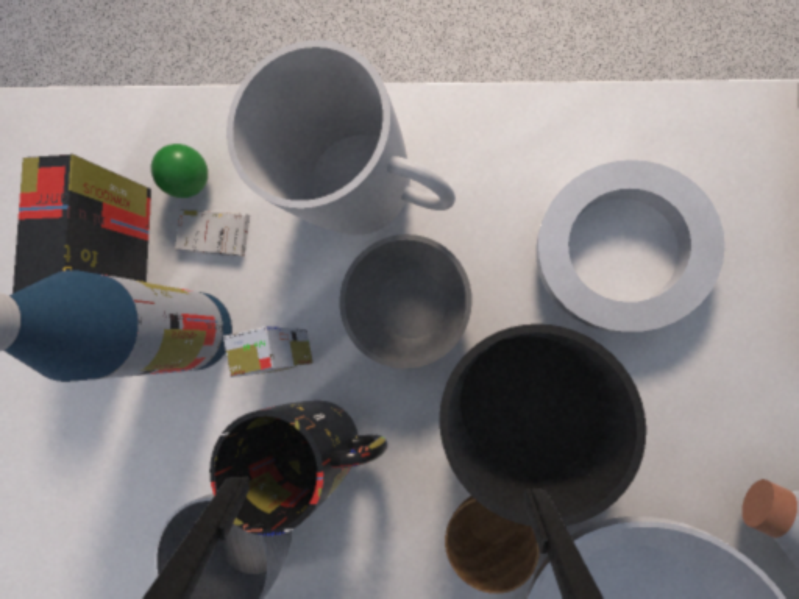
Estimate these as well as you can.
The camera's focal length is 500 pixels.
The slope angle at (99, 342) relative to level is 62 deg.
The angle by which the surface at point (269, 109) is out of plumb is 2 deg.
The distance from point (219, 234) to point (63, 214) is 0.11 m.
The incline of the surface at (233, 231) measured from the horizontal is 0 deg.
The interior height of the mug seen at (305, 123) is 0.11 m.
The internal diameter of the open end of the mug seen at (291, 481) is 0.06 m.
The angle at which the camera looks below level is 78 deg.
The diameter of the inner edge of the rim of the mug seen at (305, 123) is 0.09 m.
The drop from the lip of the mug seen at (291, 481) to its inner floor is 0.09 m.
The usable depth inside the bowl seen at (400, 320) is 0.03 m.
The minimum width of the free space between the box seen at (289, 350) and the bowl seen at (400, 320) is 0.04 m.
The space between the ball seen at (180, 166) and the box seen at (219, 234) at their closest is 0.01 m.
